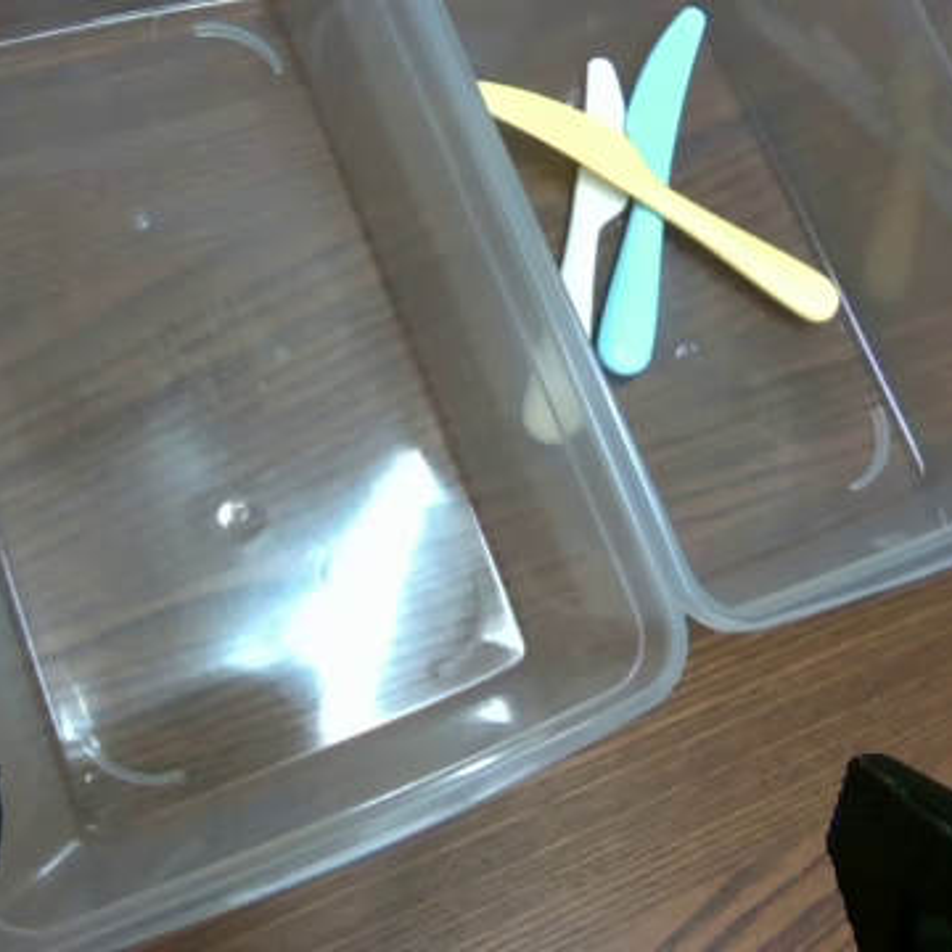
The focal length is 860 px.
Looking at the image, is the light blue knife at [662, 88] to the left or to the right of the gripper's fingertips? right
To narrow the gripper's gap from the yellow knife at [572, 133], is a move to the left or to the right needed? right
Does 50 cm of forward motion undershoot the yellow knife at [572, 133], in terms of where the gripper's fingertips end up? Return a boolean. false
